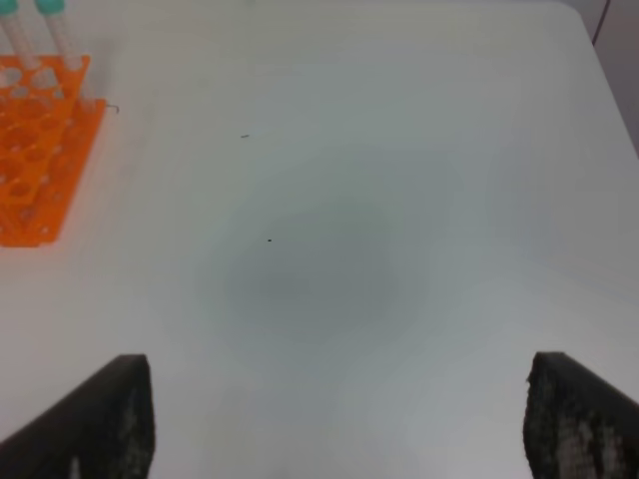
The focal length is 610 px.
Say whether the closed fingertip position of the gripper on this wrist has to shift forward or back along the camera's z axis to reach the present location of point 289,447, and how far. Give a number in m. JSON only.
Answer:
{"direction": "forward", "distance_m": 0.250}

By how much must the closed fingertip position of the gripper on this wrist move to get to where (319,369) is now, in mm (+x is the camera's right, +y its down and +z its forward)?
(-4, 56, 282)

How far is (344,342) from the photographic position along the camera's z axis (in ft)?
1.361

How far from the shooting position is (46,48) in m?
0.622

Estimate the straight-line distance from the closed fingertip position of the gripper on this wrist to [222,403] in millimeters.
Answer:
285

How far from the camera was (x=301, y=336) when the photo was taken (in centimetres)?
41.8

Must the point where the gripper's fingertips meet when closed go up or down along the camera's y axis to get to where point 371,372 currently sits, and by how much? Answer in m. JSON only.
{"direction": "down", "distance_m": 0.057}

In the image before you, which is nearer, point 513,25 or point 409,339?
point 409,339

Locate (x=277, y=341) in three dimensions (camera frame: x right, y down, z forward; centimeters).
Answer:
(-3.1, 6.9, 41.5)

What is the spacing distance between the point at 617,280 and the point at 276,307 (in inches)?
9.90

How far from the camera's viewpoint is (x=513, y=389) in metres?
0.396

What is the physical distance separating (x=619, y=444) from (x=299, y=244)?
0.387 metres

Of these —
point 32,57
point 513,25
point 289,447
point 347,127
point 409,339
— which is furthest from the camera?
point 513,25

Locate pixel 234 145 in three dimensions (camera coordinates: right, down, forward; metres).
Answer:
(-0.078, -0.085, 0.540)

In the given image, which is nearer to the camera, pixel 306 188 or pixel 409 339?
pixel 409 339

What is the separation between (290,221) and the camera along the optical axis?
485 mm

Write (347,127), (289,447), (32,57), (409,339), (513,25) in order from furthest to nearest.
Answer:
1. (513,25)
2. (347,127)
3. (32,57)
4. (409,339)
5. (289,447)

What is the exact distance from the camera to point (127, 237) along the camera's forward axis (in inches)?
18.64

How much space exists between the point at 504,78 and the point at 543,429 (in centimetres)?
54.9

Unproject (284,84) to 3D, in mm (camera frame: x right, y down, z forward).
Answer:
(-37, -152, 594)

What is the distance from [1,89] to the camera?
0.481 meters

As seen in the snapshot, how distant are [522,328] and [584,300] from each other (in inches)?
2.16

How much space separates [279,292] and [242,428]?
102mm

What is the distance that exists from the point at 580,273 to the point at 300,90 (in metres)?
0.304

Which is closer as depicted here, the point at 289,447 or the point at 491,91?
the point at 289,447

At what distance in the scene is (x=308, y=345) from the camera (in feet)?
1.357

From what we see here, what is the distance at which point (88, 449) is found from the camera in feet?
0.297
